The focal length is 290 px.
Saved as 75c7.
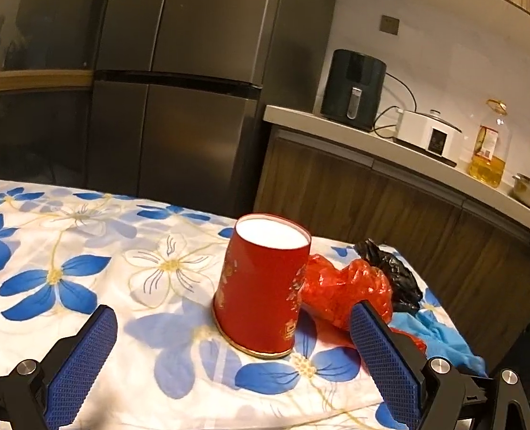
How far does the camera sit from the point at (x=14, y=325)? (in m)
0.136 m
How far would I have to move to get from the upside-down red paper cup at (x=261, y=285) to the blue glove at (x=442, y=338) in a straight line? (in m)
0.214 m
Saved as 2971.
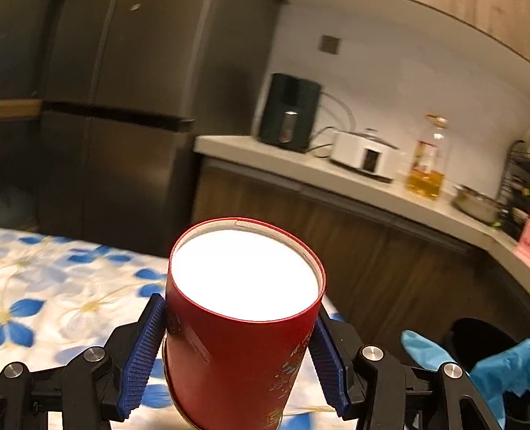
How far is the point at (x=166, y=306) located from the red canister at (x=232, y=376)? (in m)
0.033 m
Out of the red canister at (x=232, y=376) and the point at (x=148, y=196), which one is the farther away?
The point at (x=148, y=196)
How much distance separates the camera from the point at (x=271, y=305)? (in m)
0.078 m
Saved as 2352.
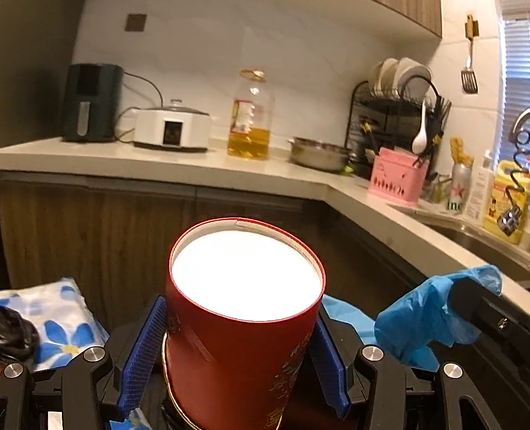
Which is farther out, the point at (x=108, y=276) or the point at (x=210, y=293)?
The point at (x=108, y=276)
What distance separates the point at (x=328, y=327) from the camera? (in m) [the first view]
0.237 m
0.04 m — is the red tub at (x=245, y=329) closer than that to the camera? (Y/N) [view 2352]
N
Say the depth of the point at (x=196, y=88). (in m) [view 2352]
1.131 m
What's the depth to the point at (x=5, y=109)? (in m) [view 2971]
0.726 m
